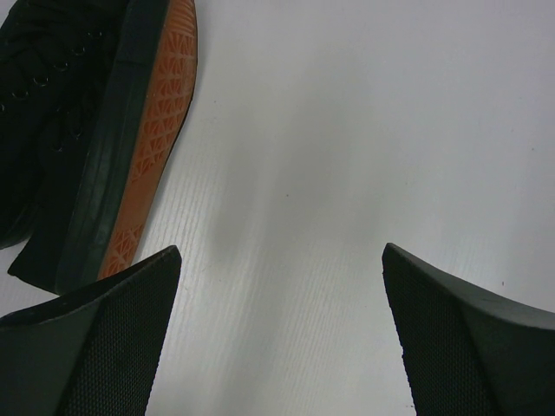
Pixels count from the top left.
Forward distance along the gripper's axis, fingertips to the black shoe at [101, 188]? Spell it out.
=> Six centimetres.
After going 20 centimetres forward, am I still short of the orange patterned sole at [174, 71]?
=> No.
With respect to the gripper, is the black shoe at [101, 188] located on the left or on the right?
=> Left.
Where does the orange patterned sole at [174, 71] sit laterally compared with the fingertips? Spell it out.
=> Seven centimetres left.
